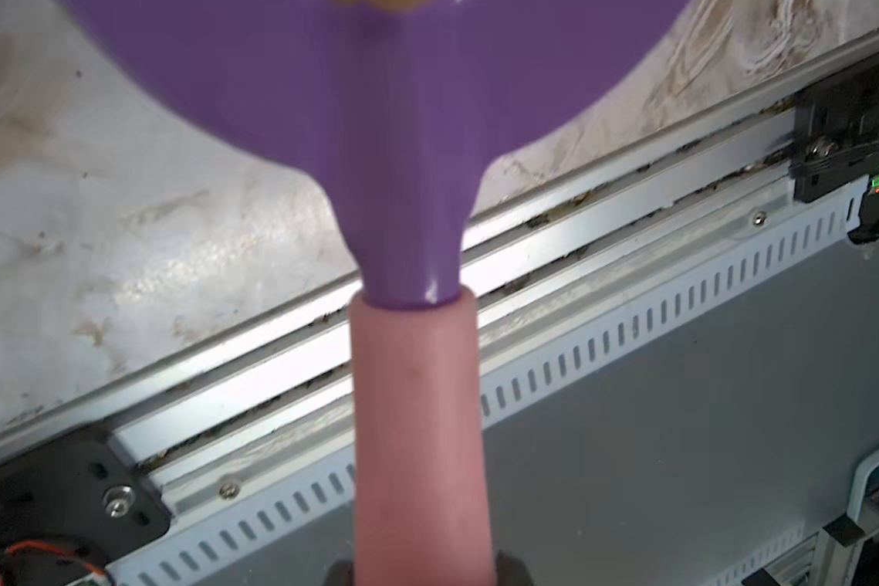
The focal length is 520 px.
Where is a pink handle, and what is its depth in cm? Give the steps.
Pixel: (424, 548)
Endpoints: (354, 515), (488, 513)
Size in pixels = √((488 − 354)² + (515 − 513)²) = 134 px
Actual size ≈ 1.9 cm
Distance = focal length × actual size ÷ size in pixels = 520 × 1.9 ÷ 134 = 7.4 cm
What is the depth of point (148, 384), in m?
0.241
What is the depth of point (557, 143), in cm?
26.4
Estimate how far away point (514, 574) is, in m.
0.085
